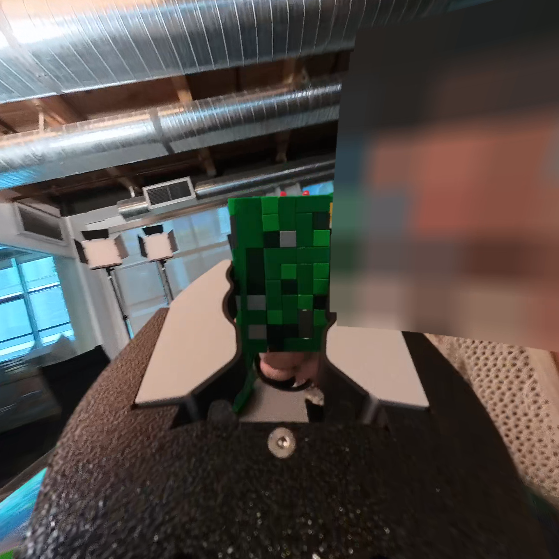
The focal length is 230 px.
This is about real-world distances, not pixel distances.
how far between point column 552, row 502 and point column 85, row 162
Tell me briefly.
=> 10.7 feet
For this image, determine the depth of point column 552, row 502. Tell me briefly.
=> Around 0.8 feet.
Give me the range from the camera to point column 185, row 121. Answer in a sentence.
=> That's 7.3 feet.
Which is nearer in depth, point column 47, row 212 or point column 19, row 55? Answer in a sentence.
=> That's point column 19, row 55.
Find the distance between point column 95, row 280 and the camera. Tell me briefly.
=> 12.7 feet, roughly.
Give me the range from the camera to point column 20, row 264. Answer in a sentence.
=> The camera is 12.5 feet from point column 20, row 264.
